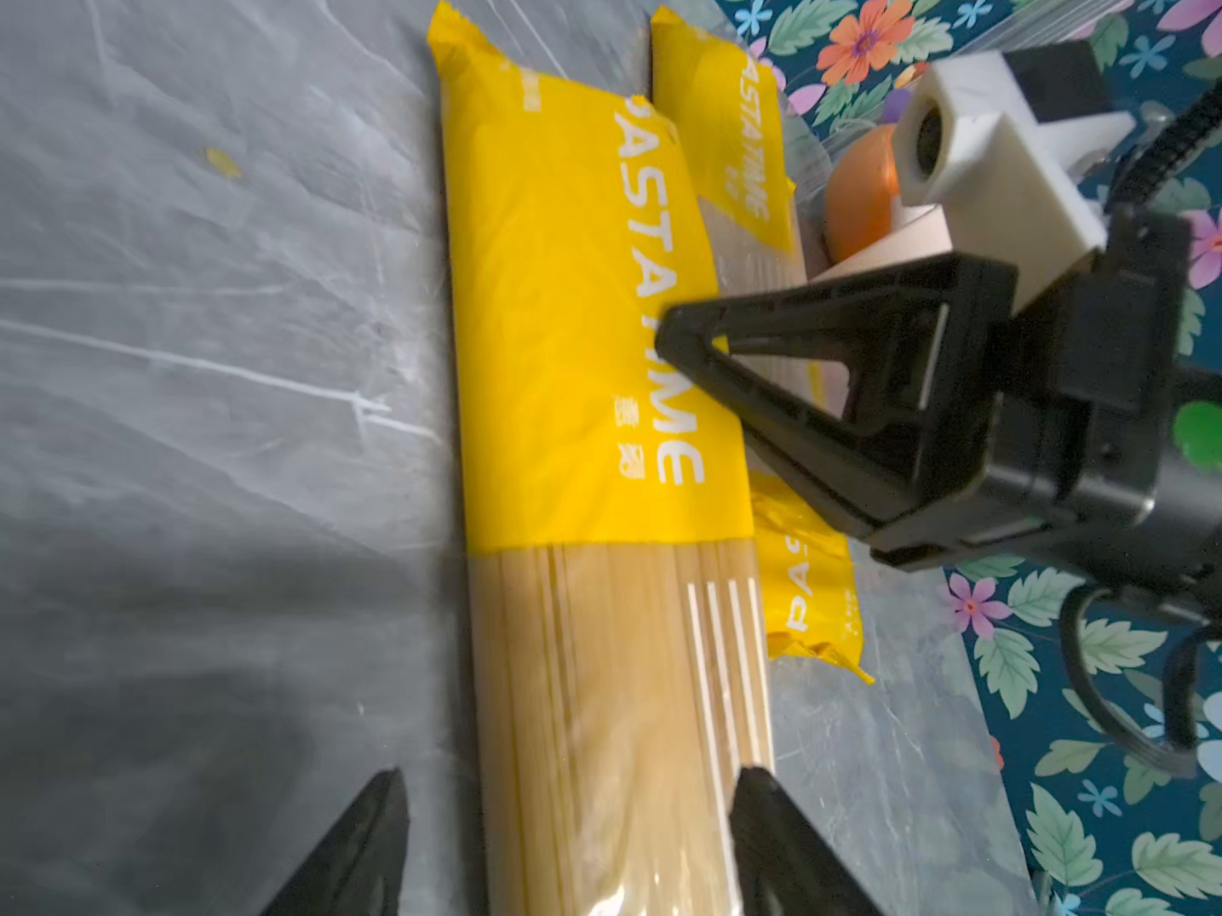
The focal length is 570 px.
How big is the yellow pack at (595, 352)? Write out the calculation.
True size ≈ 13.5 cm
Opposite edges: (575, 84), (610, 542)
Size in the image = √((610 − 575)² + (542 − 84)²) = 459 px
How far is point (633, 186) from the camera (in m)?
0.178
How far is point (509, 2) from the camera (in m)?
0.234
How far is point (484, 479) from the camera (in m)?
0.141
